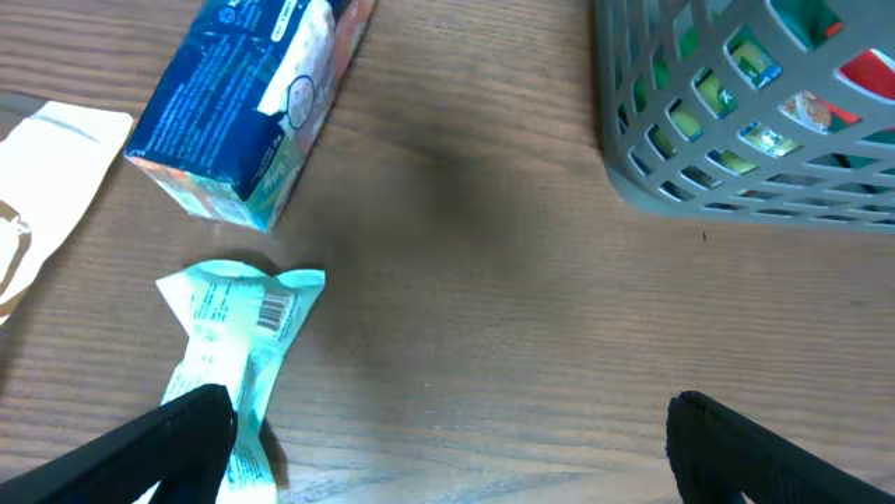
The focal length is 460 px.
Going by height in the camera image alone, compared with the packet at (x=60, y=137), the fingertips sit lower.
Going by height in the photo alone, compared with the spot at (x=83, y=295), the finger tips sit lower.
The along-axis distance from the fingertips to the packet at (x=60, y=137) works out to 17.9 cm.
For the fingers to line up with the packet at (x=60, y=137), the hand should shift 21.5 cm left.
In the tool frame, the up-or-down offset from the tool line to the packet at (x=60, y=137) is 2.0 cm up.
